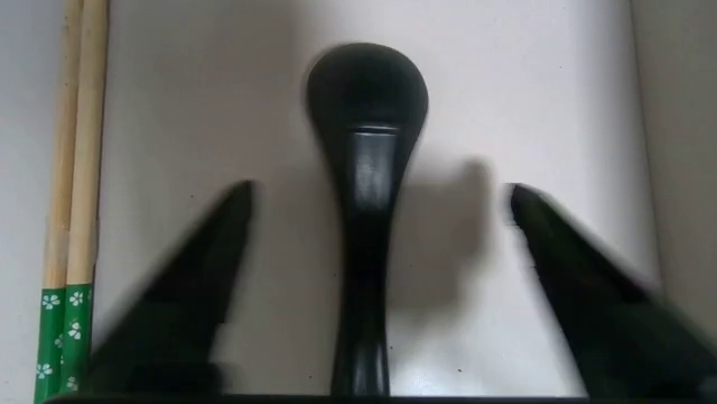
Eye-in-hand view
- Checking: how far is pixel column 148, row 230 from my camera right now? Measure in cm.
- 15.4 cm.
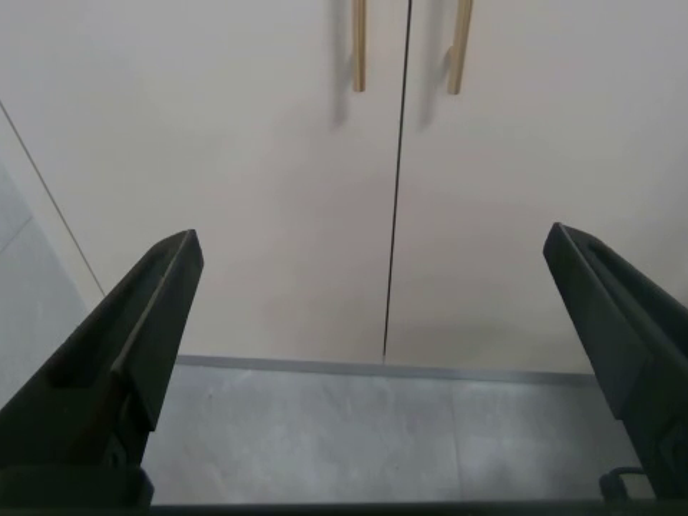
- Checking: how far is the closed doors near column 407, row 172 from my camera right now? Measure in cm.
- 46.5 cm.
